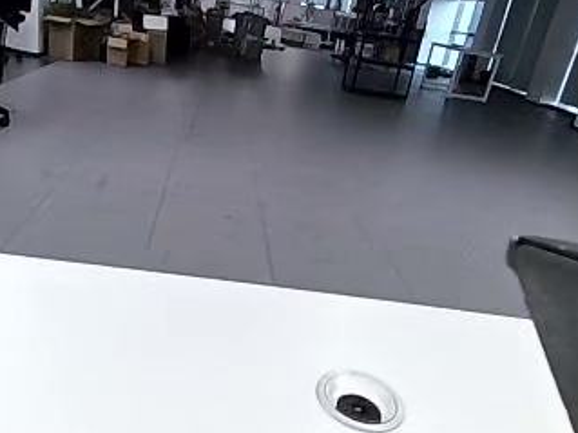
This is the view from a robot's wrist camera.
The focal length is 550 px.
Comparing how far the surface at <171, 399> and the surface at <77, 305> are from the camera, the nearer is the surface at <171, 399>.
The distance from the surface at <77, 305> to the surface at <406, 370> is 28.7 cm.
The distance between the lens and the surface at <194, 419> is 35.8 cm.
